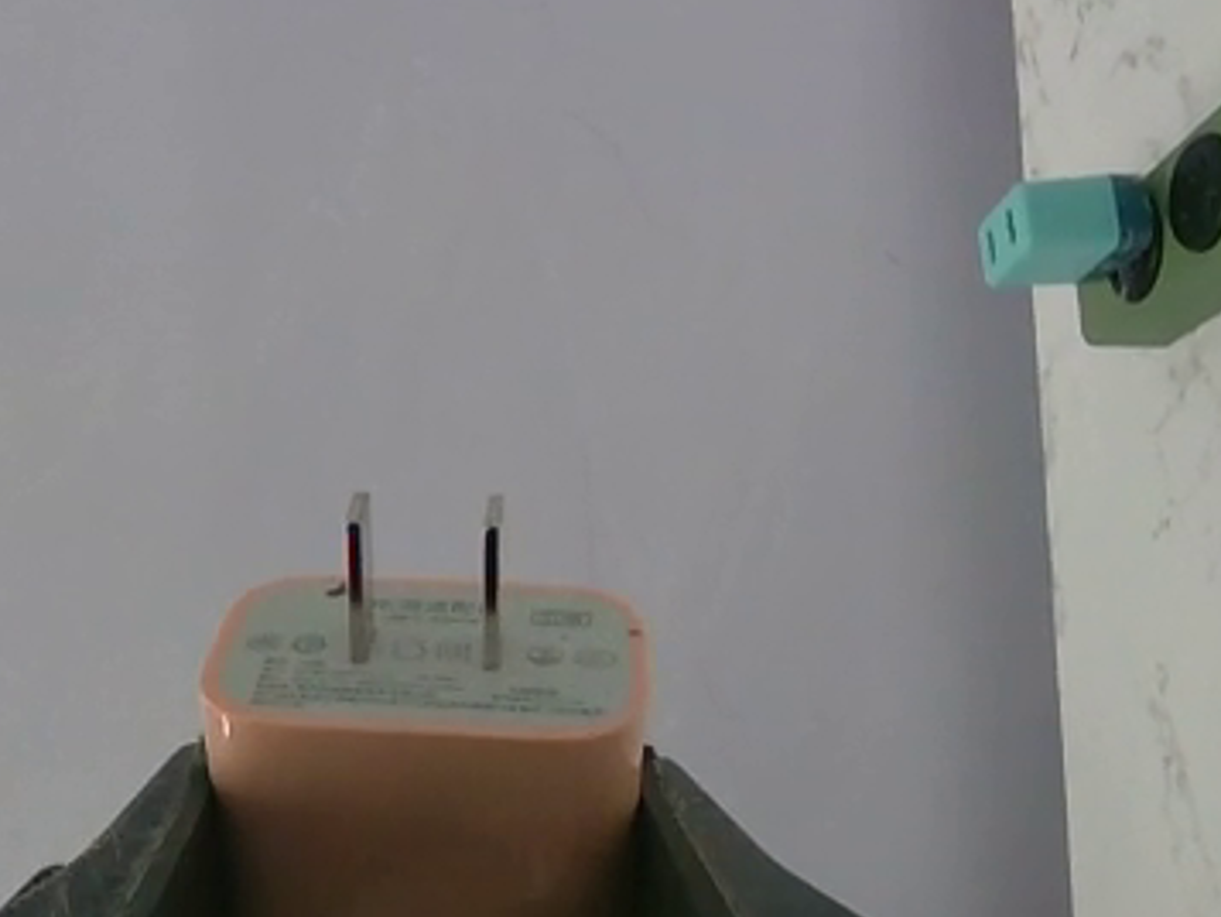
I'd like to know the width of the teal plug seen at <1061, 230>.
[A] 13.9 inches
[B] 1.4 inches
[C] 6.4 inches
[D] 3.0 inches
B
